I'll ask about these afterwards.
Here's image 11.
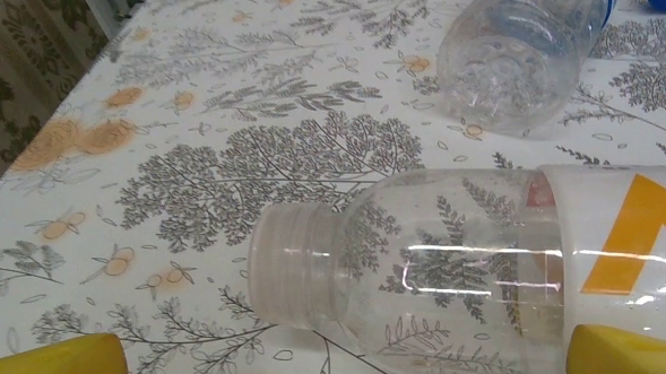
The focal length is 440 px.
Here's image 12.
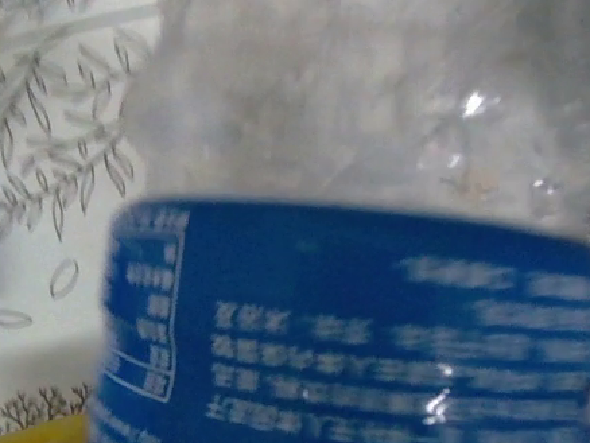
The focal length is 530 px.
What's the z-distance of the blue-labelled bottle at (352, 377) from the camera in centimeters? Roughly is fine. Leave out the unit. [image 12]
5
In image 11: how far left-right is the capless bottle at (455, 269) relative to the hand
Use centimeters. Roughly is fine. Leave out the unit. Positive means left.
-3
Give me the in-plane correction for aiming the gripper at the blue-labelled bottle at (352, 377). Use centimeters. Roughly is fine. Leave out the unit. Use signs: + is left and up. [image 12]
(0, 4)
